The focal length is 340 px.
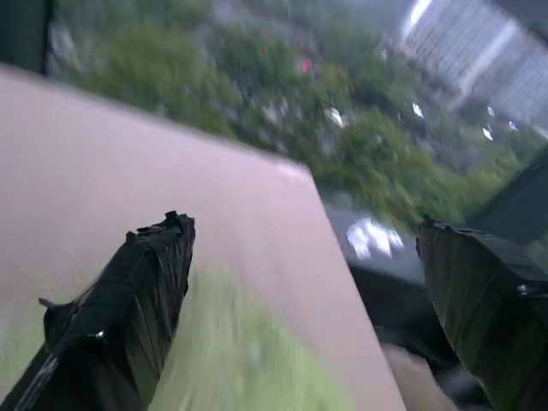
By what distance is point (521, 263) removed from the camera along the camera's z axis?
6.8cm

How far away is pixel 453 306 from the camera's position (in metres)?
0.082

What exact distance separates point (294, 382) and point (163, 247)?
0.667ft

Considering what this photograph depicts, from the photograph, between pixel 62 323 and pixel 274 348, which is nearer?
pixel 62 323

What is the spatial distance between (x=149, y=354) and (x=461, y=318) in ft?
0.232

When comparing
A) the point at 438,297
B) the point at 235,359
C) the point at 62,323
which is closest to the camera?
the point at 62,323

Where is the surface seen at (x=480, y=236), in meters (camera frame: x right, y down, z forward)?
(0.049, 0.008, 0.078)

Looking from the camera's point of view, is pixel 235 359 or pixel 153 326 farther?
pixel 235 359

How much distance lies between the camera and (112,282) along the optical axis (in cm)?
6.4

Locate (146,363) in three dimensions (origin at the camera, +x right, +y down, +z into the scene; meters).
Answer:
(-0.025, 0.032, 0.068)

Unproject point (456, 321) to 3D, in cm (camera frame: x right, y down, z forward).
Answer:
(4.5, 2.8, 8.0)

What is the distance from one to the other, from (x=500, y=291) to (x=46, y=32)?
3.703 ft

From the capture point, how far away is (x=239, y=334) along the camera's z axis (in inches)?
9.82

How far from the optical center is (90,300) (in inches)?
2.40

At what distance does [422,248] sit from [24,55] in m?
1.078

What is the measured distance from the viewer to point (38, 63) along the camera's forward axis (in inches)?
34.97

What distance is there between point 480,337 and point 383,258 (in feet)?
2.658

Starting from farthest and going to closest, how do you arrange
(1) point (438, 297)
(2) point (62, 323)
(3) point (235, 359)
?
(3) point (235, 359) > (1) point (438, 297) > (2) point (62, 323)

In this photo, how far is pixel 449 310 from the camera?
0.084 m

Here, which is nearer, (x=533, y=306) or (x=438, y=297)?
(x=533, y=306)

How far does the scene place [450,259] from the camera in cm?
8.4

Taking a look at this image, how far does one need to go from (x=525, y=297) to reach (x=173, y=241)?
0.248ft

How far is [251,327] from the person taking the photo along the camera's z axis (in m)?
0.259
